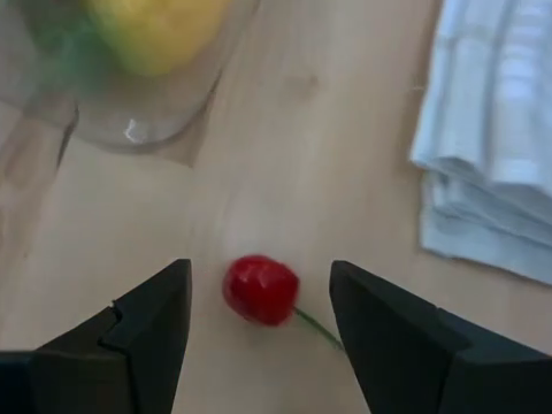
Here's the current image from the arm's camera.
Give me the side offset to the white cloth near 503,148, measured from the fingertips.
right by 7.9 cm

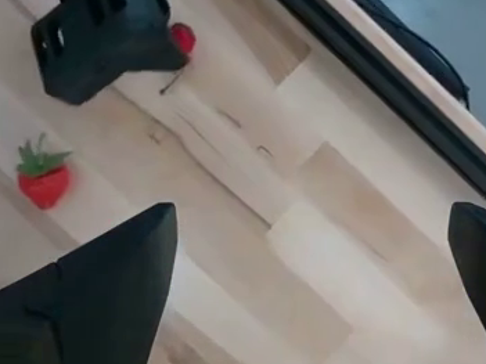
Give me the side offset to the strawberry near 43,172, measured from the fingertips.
left by 16.9 cm

